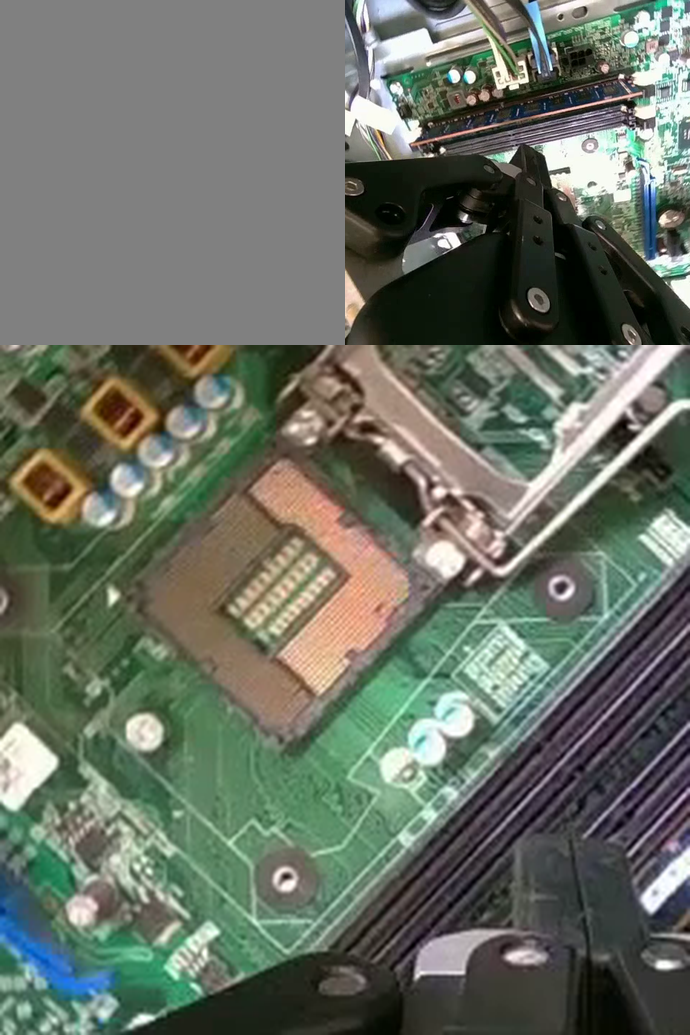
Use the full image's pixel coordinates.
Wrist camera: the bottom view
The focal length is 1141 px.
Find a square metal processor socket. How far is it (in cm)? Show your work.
Location: (274, 585)
Endpoints: (200, 519), (361, 670)
Apparent span = √((361 − 200)² + (670 − 519)²) = 221 px
Physical span ≈ 4.1 cm
Distance = focal length × physical span / apparent span = 1141 × 4.1 / 221 = 21.2 cm
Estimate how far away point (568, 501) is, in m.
0.212
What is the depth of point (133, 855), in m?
0.211
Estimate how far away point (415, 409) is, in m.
0.205
